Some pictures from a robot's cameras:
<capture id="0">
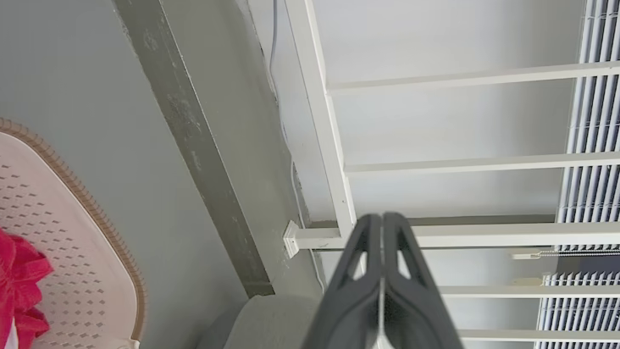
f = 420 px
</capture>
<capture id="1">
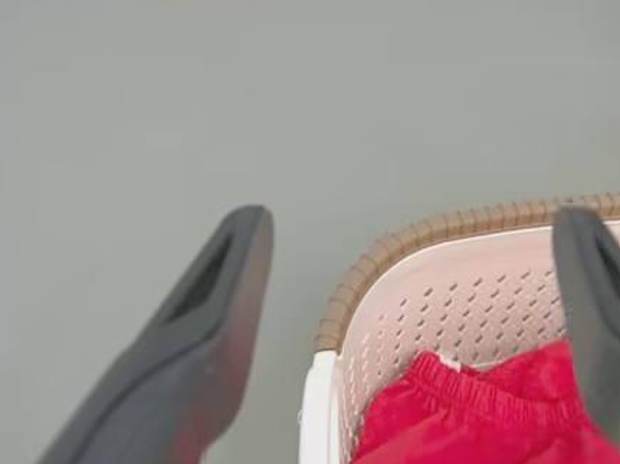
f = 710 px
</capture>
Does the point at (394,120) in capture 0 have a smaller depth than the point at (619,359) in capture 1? No.
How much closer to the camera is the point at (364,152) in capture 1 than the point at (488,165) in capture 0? 33.8 cm.
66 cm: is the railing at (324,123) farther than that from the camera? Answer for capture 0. Yes.
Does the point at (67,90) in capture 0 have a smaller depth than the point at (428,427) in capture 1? No.
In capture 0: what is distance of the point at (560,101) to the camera 92.5 cm.
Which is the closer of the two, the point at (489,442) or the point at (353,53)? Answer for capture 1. The point at (489,442).
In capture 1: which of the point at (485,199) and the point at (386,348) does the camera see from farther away The point at (485,199).
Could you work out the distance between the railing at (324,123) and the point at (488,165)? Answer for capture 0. 34.2 cm.
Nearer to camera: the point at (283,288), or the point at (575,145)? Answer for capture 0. The point at (575,145).
